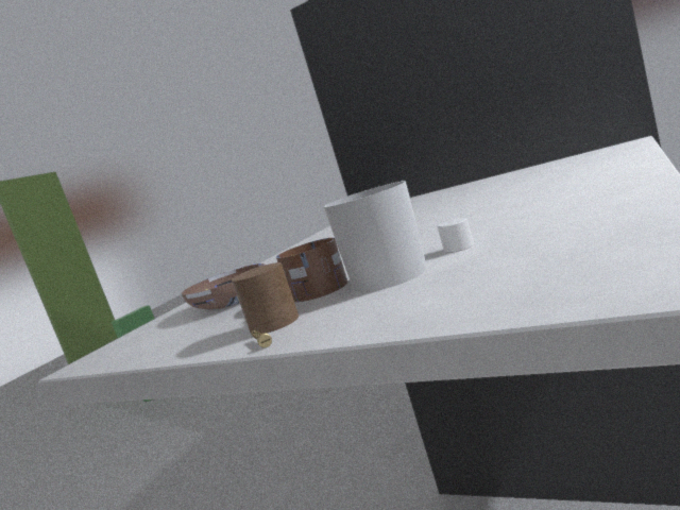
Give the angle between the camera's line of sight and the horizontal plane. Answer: 10 deg.
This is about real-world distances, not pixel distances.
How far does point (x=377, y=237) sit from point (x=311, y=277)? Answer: 4 in.
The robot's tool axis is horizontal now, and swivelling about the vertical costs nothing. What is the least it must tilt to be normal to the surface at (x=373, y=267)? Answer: 3 deg.
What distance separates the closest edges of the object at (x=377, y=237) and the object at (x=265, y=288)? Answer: 2 in.
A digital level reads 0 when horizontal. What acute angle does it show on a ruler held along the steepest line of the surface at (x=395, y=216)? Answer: 88 deg.
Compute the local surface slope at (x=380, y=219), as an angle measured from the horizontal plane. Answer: 88 deg.
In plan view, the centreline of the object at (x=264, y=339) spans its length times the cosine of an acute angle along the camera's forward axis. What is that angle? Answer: 22 deg.
